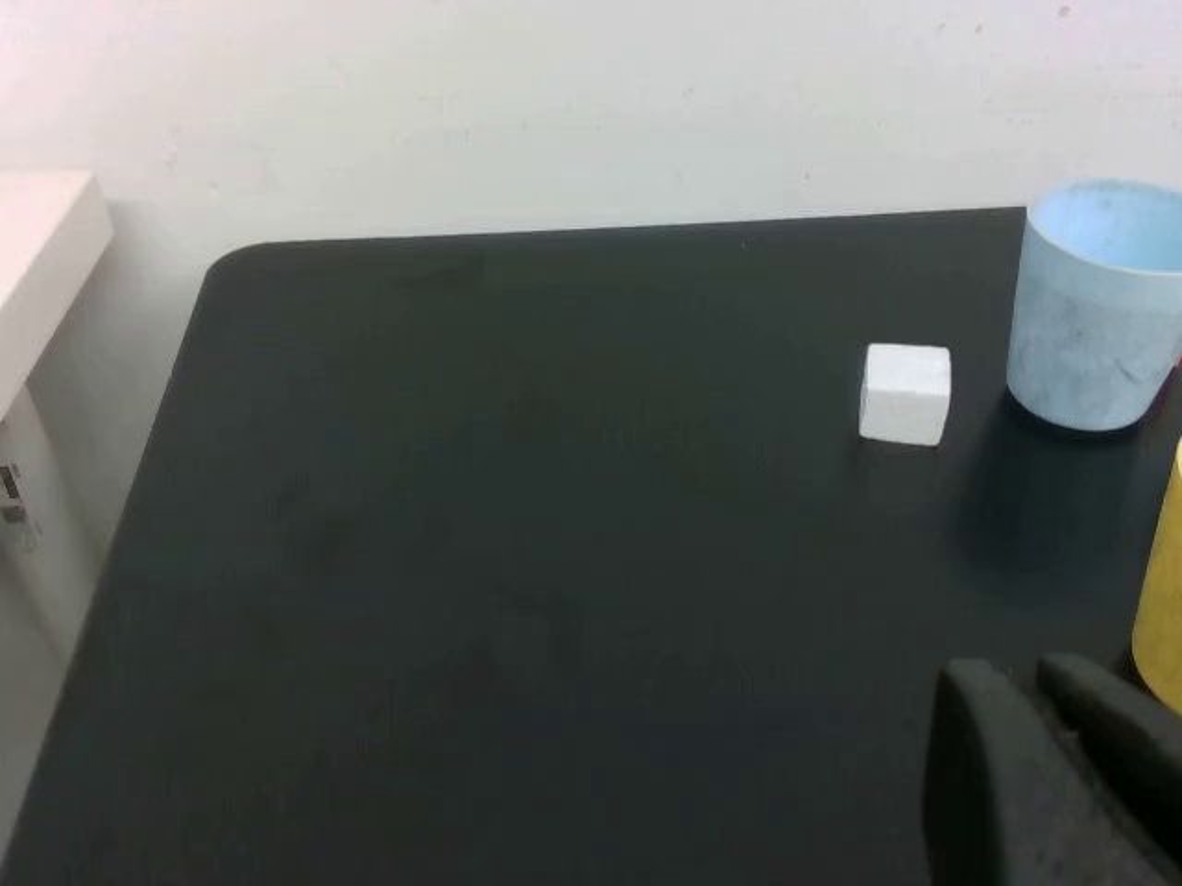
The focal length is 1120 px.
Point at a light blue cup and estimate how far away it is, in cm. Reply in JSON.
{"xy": [1094, 305], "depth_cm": 44.5}
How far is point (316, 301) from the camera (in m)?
0.59
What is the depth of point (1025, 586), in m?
0.42
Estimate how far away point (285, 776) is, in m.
0.36
